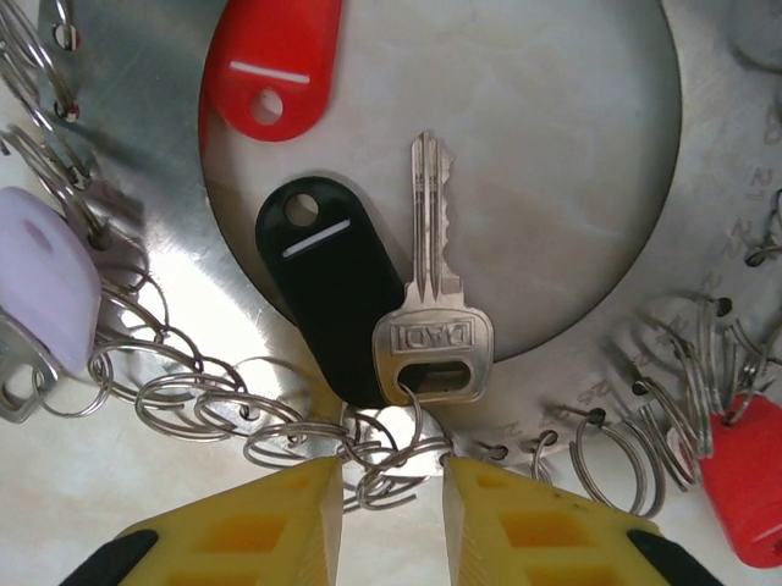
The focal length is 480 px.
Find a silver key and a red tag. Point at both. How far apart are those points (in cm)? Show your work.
Silver key: at (438, 332), depth ≈ 9.6 cm
Red tag: at (273, 51), depth ≈ 8.7 cm
Gap across the image ≈ 6.0 cm
Depth gap = 9.6 − 8.7 = 0.9 cm
Straight-line distance = √(gap across the image² + depth gap²) = √(6.0² + 0.9²) = 6.1 cm
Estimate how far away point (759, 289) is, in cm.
10.0
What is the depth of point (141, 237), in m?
0.10
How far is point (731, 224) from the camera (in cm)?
9.6
